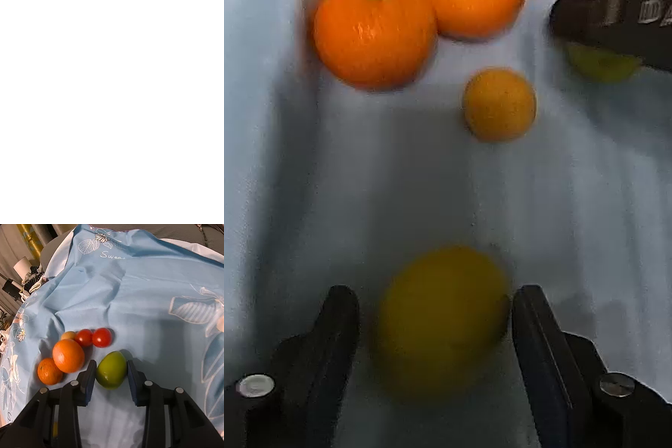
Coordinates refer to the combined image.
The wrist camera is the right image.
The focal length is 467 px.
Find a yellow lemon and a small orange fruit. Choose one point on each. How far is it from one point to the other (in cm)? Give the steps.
Yellow lemon: pixel (443, 322), depth ≈ 10.7 cm
Small orange fruit: pixel (499, 104), depth ≈ 15.2 cm
Difference in the image plane ≈ 6.1 cm
Depth difference = 15.2 − 10.7 = 4.5 cm
Distance = √(difference in the image plane² + depth difference²) = √(6.1² + 4.5²) = 7.6 cm
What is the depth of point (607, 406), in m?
0.071
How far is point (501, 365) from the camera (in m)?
0.136
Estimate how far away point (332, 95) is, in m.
0.159
